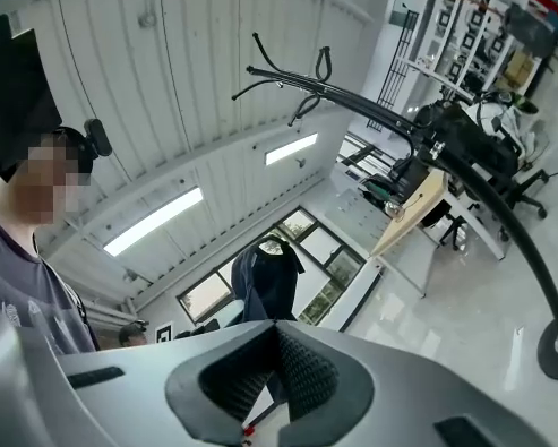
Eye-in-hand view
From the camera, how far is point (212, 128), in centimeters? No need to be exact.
190 cm
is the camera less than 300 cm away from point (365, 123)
no
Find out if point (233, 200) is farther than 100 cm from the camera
yes
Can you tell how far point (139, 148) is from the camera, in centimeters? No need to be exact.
141 cm
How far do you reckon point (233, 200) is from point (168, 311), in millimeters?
2565 mm
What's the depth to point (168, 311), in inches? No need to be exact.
109 in
